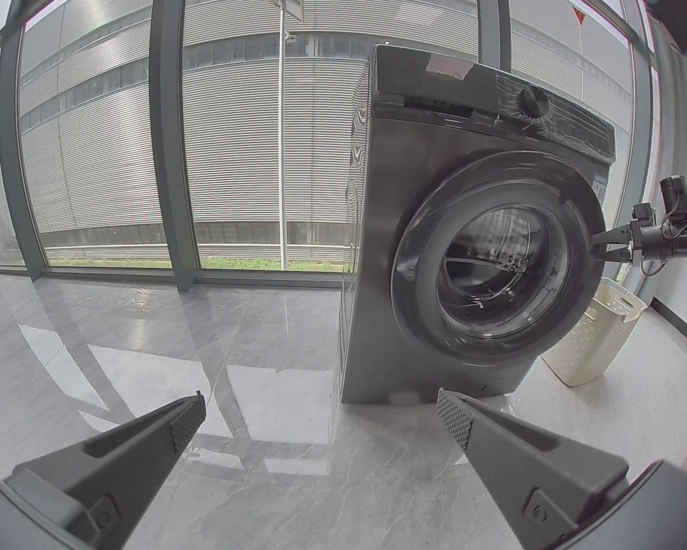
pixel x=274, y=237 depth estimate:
1232 millimeters.
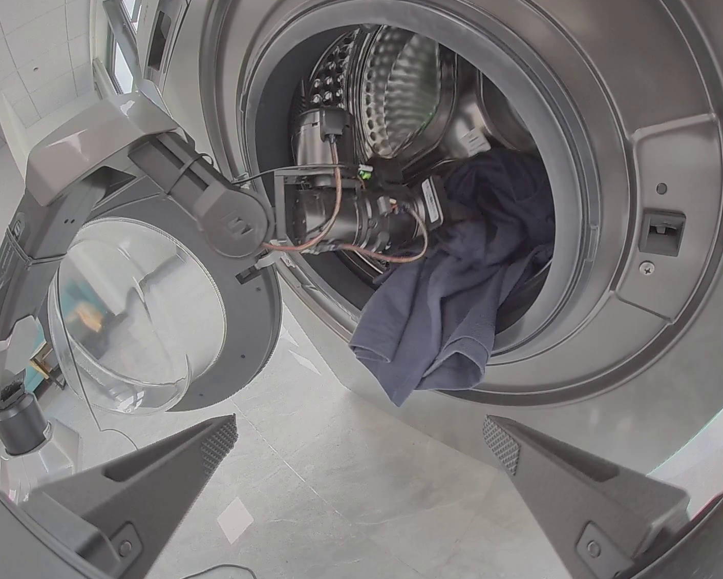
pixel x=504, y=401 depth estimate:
250 millimeters.
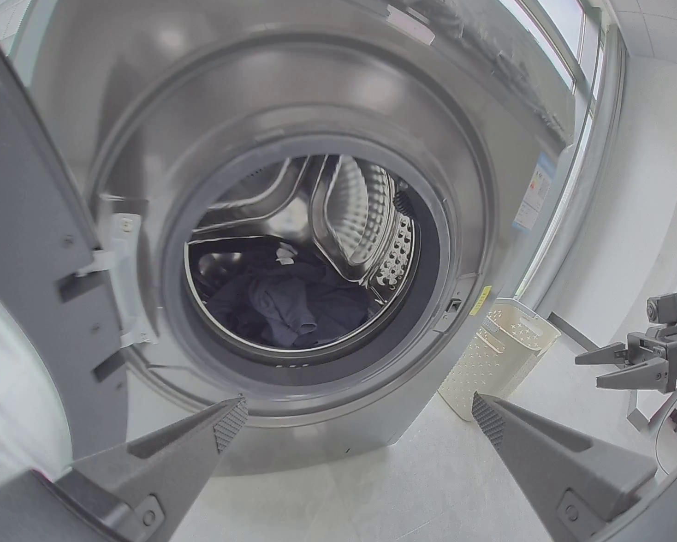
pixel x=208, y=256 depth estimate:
481 millimeters.
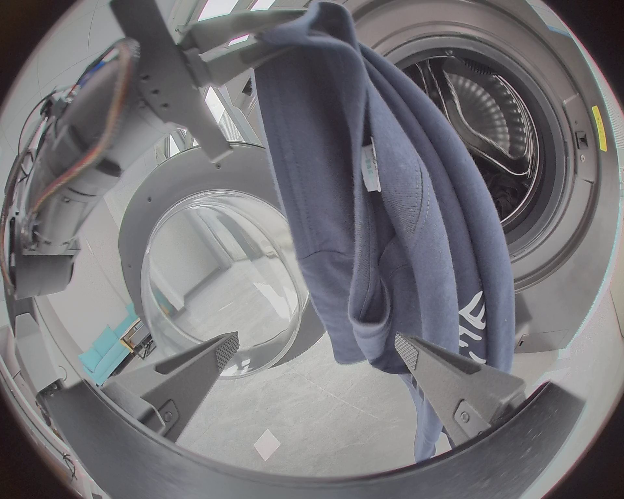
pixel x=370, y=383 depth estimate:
393 millimeters.
